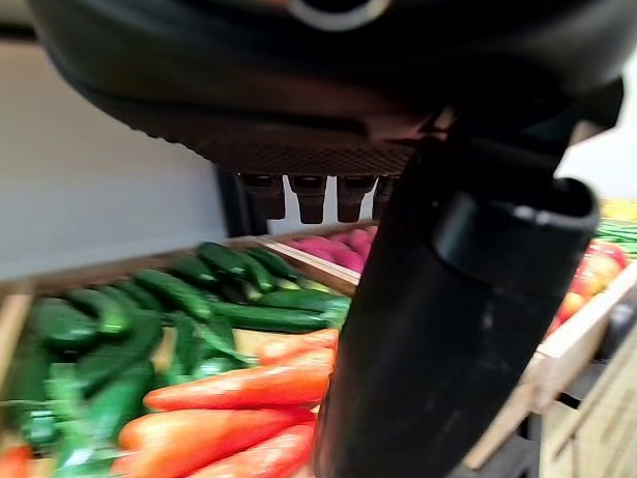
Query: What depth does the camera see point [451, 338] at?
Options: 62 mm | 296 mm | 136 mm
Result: 62 mm
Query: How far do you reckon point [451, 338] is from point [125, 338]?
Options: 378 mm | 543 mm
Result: 378 mm
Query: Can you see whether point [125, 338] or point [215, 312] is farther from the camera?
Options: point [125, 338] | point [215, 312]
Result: point [215, 312]
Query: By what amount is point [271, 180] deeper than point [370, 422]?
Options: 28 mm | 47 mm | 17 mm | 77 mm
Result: 47 mm
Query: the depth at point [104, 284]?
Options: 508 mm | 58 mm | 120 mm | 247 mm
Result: 508 mm
